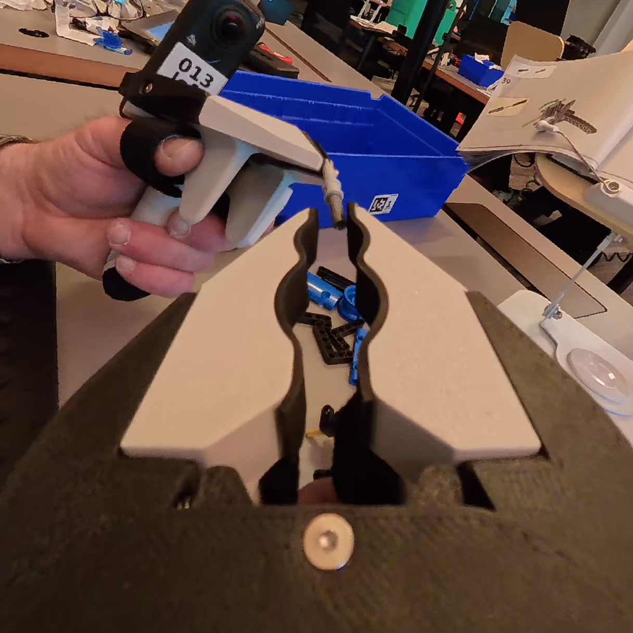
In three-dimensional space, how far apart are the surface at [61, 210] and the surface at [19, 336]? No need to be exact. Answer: approximately 8 centimetres
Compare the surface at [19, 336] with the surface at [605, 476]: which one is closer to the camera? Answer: the surface at [605, 476]
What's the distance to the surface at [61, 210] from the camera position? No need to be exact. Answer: approximately 24 centimetres
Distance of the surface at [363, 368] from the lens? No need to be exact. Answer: approximately 8 centimetres
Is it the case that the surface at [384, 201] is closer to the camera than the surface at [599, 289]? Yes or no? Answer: yes
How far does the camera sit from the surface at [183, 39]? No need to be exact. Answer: approximately 24 centimetres
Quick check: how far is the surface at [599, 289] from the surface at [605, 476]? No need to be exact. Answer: approximately 64 centimetres
